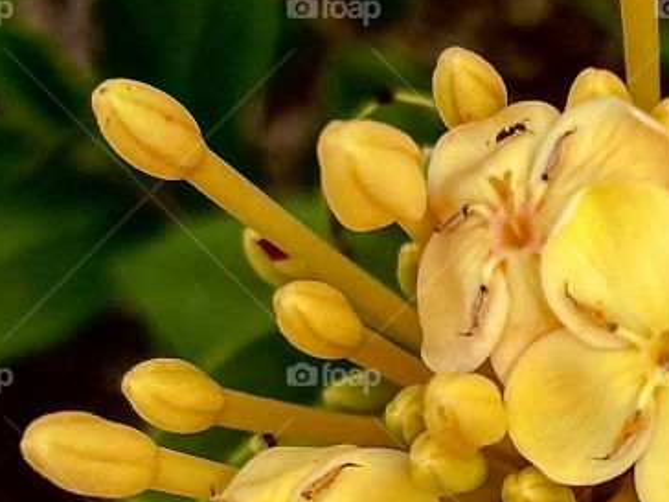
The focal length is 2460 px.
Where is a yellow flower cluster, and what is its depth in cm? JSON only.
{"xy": [583, 350], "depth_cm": 20.1}
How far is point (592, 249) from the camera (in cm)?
19.8
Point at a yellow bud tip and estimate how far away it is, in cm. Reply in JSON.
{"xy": [90, 455], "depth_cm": 20.3}
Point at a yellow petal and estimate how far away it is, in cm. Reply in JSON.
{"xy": [607, 155], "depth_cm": 20.0}
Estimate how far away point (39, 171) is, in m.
0.305
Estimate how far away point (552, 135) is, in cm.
20.0
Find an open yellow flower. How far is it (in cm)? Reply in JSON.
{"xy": [664, 361], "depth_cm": 20.4}
